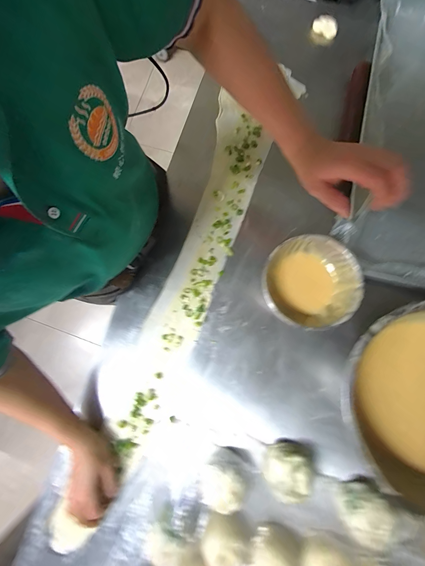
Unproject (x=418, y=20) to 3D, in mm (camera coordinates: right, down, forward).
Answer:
(475, -612, 558)

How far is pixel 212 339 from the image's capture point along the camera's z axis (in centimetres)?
51.9

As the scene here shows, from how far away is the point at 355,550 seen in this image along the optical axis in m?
0.441

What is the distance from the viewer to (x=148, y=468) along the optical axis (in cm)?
48.4

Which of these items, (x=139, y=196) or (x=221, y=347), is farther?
(x=221, y=347)

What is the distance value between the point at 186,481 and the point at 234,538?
4.59 inches

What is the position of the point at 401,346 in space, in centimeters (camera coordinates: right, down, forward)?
(35.0, 11.4, 49.0)

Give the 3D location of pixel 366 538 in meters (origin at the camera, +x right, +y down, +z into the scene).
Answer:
(0.244, 0.406, 0.439)

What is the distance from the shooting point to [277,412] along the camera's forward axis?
0.501 metres

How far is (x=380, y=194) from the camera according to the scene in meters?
0.290

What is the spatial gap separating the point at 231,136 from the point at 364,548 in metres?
0.806

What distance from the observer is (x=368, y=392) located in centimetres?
48.9

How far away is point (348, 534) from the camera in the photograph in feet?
1.469

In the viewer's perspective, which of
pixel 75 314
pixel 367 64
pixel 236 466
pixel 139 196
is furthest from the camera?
pixel 75 314

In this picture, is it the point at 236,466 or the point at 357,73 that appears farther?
the point at 357,73

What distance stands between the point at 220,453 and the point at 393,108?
0.883 metres

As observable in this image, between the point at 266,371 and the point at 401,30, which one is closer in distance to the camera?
the point at 266,371

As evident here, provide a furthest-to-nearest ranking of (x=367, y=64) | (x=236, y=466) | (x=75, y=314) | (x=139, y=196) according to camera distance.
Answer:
1. (x=75, y=314)
2. (x=367, y=64)
3. (x=236, y=466)
4. (x=139, y=196)

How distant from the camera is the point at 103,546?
46.8 centimetres

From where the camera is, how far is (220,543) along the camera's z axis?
0.443m

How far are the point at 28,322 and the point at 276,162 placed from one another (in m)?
1.564

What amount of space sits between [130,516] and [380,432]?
0.463m

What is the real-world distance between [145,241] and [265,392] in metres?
0.371
